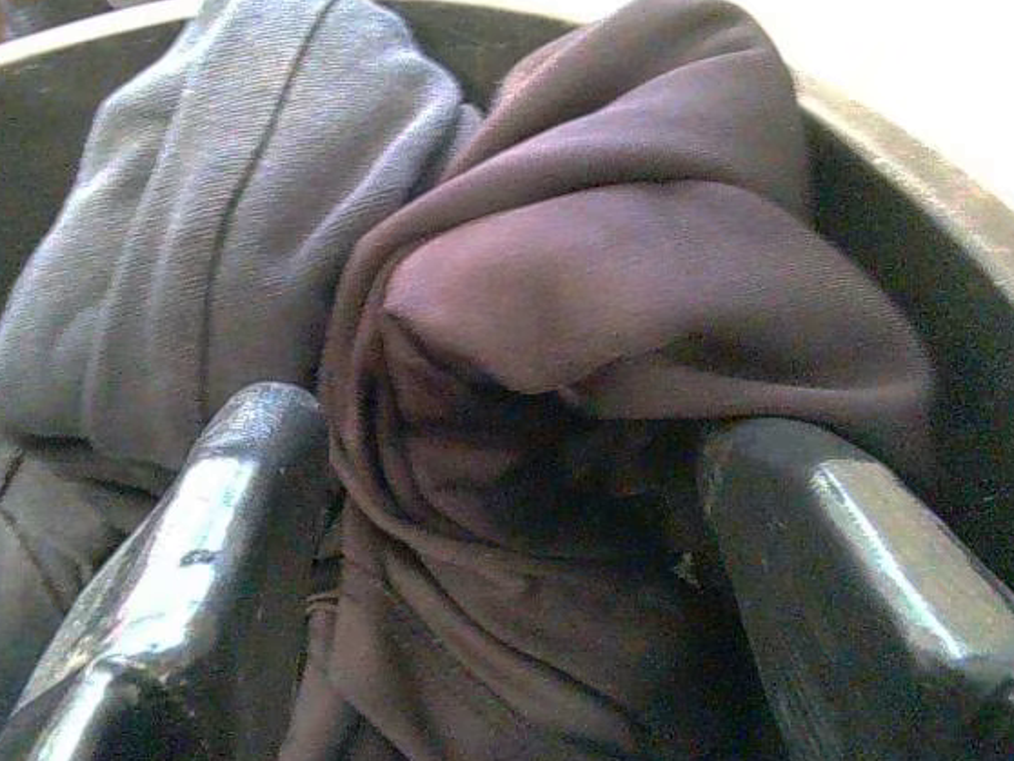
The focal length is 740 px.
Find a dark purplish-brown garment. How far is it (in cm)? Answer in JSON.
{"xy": [613, 275], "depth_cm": 8.6}
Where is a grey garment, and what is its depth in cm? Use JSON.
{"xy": [293, 117], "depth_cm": 12.4}
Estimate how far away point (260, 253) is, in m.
0.119
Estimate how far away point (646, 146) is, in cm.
9.4
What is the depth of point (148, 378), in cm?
12.1
